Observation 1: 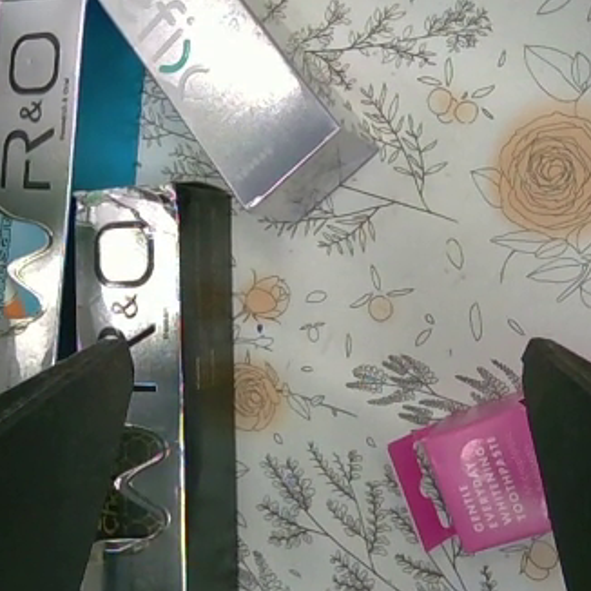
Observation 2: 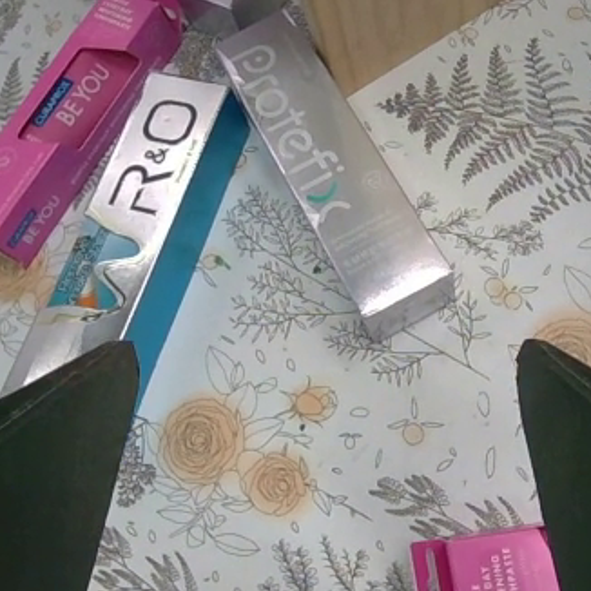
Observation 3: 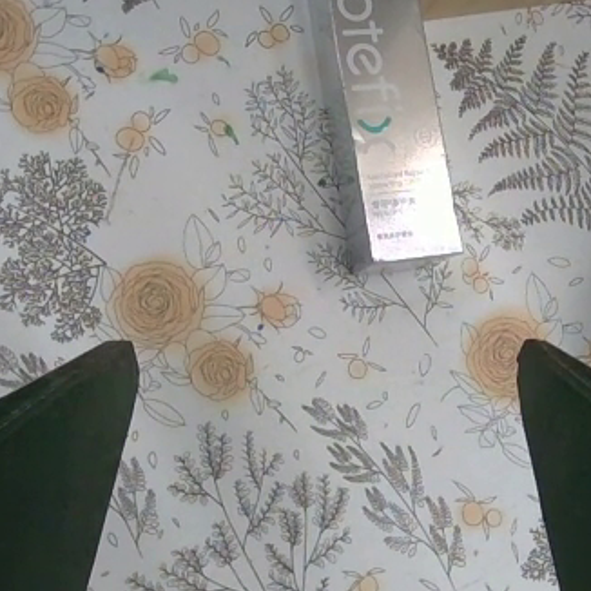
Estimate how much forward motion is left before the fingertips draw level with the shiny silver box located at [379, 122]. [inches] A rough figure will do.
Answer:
7
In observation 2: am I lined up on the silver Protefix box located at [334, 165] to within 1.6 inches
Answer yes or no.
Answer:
No.
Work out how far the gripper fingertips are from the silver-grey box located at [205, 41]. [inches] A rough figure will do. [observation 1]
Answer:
6
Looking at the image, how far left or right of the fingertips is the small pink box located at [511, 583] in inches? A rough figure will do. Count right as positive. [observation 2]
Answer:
3
